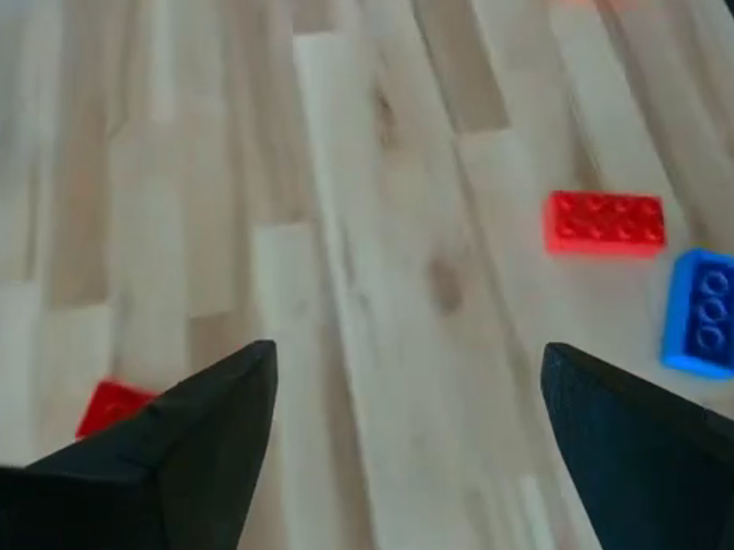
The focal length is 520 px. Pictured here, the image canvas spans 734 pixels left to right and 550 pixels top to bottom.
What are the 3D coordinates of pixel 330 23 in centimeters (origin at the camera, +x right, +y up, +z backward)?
(-2.6, 17.9, -36.9)

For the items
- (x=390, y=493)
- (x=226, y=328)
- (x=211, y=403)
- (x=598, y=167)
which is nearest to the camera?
(x=211, y=403)

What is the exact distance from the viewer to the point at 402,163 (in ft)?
1.081

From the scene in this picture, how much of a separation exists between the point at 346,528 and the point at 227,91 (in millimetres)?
280

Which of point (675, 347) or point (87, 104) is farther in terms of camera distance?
point (87, 104)

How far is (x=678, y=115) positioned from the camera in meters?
0.339

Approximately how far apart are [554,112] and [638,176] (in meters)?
0.068

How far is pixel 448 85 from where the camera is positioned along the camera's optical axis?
0.349 m

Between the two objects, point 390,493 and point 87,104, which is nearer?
point 390,493

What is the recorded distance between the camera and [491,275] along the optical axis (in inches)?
11.97

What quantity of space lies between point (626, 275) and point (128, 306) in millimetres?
292

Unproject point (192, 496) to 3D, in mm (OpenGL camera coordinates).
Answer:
(-22, -28, -66)

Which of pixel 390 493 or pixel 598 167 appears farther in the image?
pixel 598 167

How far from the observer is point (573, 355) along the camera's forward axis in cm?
9.8

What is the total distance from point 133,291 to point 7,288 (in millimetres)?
76

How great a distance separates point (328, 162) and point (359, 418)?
15.9 cm

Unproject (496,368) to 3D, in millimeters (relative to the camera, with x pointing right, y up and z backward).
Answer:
(72, -52, -286)

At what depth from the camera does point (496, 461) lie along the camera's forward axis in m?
0.270

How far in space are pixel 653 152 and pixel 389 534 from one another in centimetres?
28.1

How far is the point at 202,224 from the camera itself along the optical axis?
1.041 ft

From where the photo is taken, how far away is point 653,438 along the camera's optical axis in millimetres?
72

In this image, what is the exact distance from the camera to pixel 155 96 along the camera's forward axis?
34.9 cm

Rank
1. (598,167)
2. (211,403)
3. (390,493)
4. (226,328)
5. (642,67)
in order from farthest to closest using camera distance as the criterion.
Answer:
1. (642,67)
2. (598,167)
3. (226,328)
4. (390,493)
5. (211,403)
